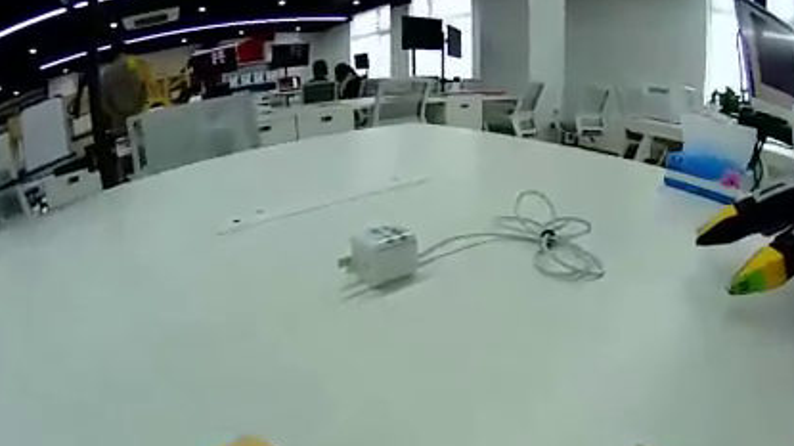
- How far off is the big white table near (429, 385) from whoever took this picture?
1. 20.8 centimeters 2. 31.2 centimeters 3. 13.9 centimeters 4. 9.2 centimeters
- 1
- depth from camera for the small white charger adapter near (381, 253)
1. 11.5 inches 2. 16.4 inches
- 1
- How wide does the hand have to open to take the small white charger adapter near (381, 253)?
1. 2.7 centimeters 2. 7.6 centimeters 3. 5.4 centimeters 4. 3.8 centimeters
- 3
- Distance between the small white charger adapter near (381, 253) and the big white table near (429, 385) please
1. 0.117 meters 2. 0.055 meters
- 1
